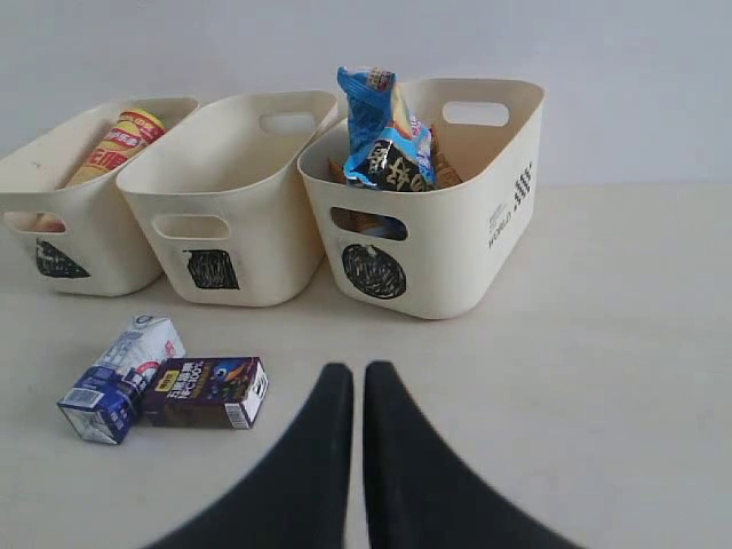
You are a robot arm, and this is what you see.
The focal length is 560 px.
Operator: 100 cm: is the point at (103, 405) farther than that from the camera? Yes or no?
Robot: no
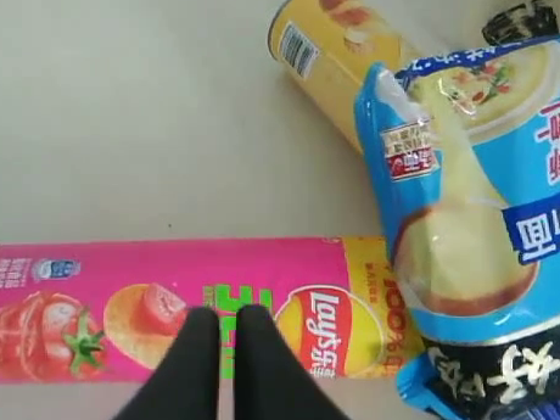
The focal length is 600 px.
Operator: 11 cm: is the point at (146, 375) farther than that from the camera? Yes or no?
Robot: yes
